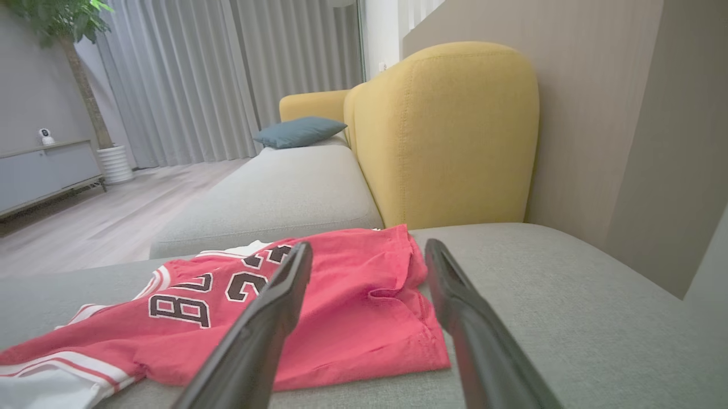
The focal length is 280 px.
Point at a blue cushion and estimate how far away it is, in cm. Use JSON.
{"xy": [299, 132], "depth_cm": 166.3}
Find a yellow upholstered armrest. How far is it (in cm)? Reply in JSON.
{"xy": [314, 104], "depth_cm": 267.3}
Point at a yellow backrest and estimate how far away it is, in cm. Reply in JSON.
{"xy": [443, 121], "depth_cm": 52.0}
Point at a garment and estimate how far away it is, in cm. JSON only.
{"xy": [365, 336], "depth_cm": 25.5}
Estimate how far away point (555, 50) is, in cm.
51.5
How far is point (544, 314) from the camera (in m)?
0.278
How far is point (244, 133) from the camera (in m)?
3.514
